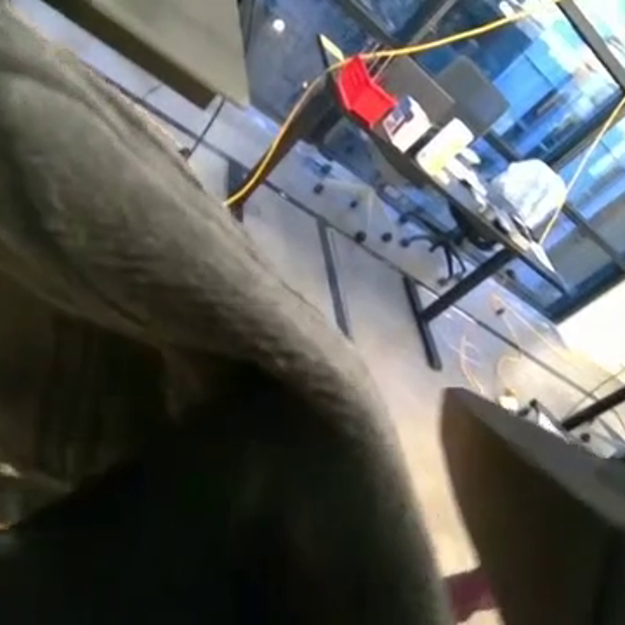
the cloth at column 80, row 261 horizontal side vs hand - Left.
